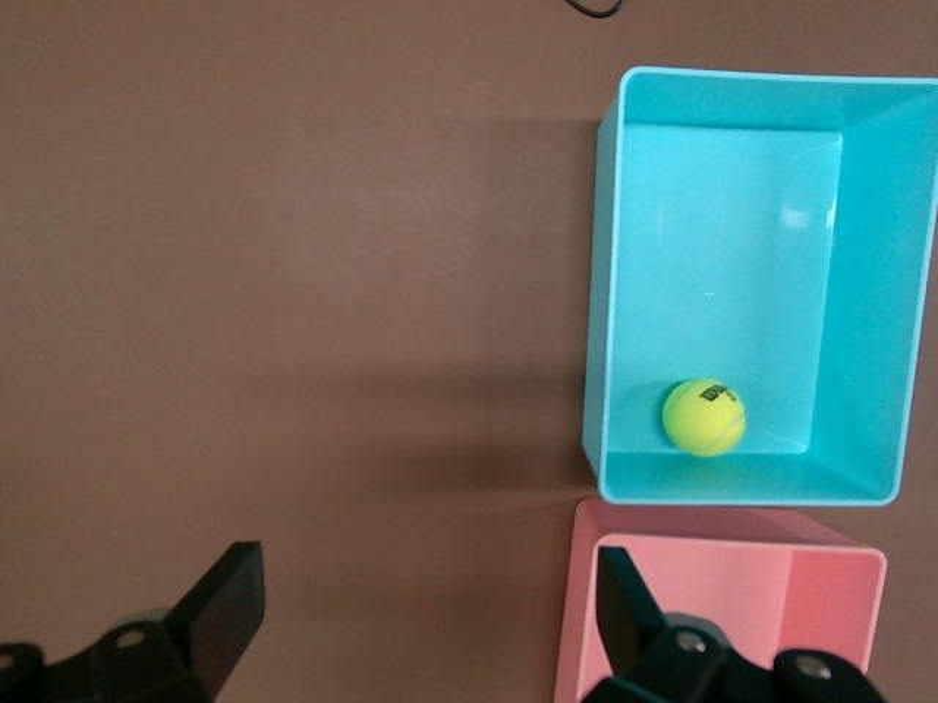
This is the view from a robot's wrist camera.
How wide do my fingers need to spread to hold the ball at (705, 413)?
67 mm.
